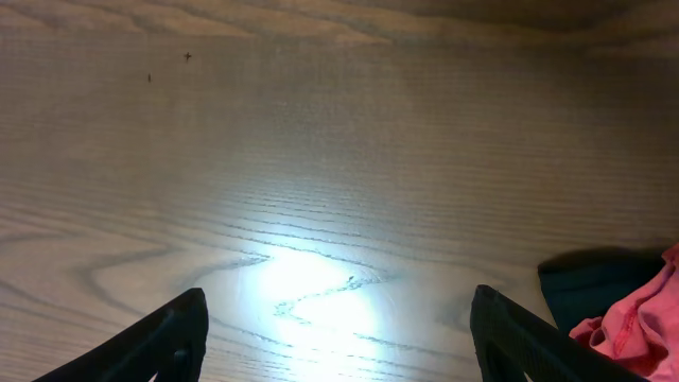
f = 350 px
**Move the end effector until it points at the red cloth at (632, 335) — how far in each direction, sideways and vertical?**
Right: 0.205 metres, then down: 0.120 metres

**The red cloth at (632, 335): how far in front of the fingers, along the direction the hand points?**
0.103 metres

